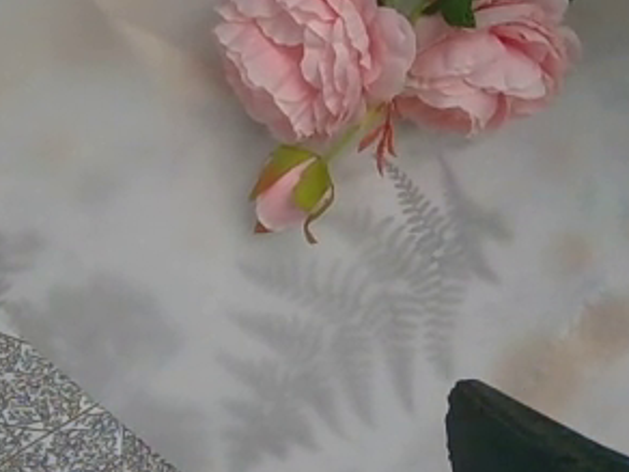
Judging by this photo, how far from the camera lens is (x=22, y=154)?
31.7cm

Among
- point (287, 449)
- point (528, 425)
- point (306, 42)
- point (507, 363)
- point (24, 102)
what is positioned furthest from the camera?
point (507, 363)

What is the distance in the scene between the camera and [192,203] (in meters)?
0.334

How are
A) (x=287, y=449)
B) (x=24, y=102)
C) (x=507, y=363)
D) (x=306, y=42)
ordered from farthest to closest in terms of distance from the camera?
(x=507, y=363) > (x=287, y=449) > (x=24, y=102) > (x=306, y=42)

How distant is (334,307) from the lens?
350 millimetres

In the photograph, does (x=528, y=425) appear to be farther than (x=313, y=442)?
No

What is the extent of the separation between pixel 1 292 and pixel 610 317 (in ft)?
0.847

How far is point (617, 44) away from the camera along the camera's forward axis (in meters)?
0.383

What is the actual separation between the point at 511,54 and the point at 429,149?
0.189 feet

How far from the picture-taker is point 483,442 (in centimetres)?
13.3

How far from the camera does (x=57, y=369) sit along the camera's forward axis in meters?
0.320

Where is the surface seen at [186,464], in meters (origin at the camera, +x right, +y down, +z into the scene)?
(-0.052, 0.093, 0.334)

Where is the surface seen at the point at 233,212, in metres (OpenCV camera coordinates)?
(-0.033, -0.009, 0.339)

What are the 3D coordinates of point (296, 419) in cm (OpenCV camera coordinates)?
(-0.8, 7.5, 34.6)

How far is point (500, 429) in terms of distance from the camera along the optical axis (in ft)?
0.413

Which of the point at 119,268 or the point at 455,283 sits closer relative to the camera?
the point at 119,268

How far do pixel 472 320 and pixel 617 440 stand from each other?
88 mm

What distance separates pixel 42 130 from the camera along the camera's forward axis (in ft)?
1.046

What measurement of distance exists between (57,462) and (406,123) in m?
0.197

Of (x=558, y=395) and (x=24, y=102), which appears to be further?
(x=558, y=395)

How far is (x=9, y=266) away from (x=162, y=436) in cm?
9.1

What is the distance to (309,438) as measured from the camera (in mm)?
347

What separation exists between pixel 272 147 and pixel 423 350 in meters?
0.105
